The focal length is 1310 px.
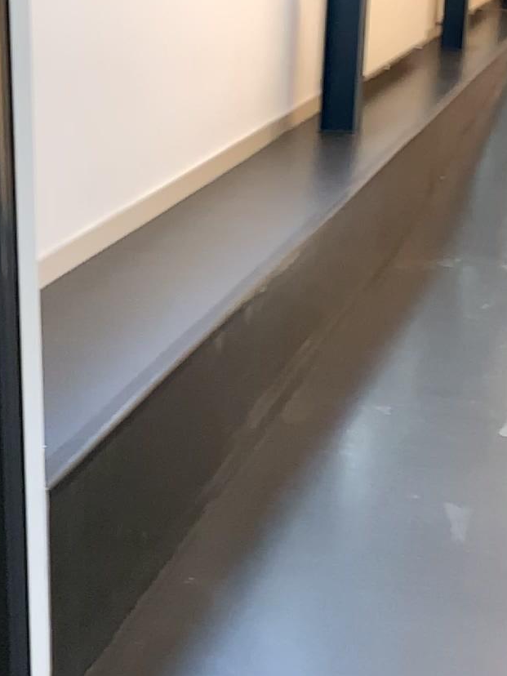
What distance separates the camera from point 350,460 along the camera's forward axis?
3.65m

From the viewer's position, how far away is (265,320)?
12.6ft

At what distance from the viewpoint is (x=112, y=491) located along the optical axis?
2692 mm

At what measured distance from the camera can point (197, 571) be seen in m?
3.04

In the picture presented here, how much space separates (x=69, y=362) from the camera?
287 cm

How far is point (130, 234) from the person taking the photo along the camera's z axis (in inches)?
158

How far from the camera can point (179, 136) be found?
4447 millimetres

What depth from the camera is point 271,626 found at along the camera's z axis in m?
2.82

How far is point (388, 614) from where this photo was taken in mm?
2889
